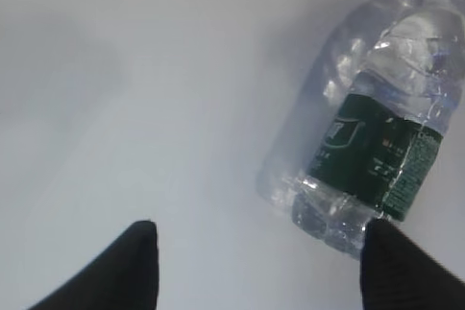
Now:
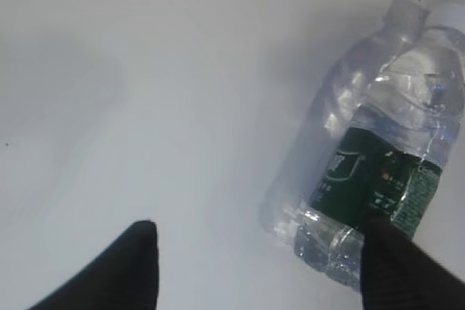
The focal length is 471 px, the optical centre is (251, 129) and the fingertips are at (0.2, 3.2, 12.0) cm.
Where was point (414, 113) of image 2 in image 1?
[415, 78]
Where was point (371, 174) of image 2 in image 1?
[370, 140]
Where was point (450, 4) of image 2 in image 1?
out of view
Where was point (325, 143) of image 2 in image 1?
[323, 110]
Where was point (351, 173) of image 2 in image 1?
[350, 140]
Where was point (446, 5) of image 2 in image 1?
out of view
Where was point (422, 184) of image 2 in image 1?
[422, 151]
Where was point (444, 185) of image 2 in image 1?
[444, 152]
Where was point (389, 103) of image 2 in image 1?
[390, 68]
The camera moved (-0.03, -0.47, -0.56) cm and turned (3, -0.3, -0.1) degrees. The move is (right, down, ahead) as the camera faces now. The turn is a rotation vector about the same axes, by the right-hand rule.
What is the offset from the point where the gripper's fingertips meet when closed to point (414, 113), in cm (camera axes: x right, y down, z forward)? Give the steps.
In image 1: (415, 78)
Lens distortion: small, but the point shifts too little to triangulate reliably
Depth by eye ~ 26.3 cm
Right of the camera = (x - centre x) * depth / focal length = (414 - 251) * 26.3 / 471 = 9.1 cm
Down from the camera = (y - centre y) * depth / focal length = (113 - 129) * 26.3 / 471 = -0.9 cm
Offset = (right, down, depth) - fingertips = (9.1, -0.9, 26.3) - (0.2, 3.2, 12.0) = (8.9, -4.1, 14.3) cm
If I closed now, would that point be between the fingertips? no
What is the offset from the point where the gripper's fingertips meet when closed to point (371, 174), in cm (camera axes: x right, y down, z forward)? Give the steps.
In image 1: (370, 140)
Lens distortion: small
Corrected for the turn = (370, 140) rotated by (-3, 0.3, 0.1) degrees = (373, 165)
Disparity in y = 165 - 174 = -9 px, too small to triangulate
Depth by eye ~ 25.8 cm
Right of the camera = (x - centre x) * depth / focal length = (371 - 251) * 25.8 / 471 = 6.6 cm
Down from the camera = (y - centre y) * depth / focal length = (174 - 129) * 25.8 / 471 = 2.5 cm
Offset = (right, down, depth) - fingertips = (6.6, 2.5, 25.8) - (0.2, 3.2, 12.0) = (6.4, -0.7, 13.8) cm
If I closed now, would that point be between the fingertips? no
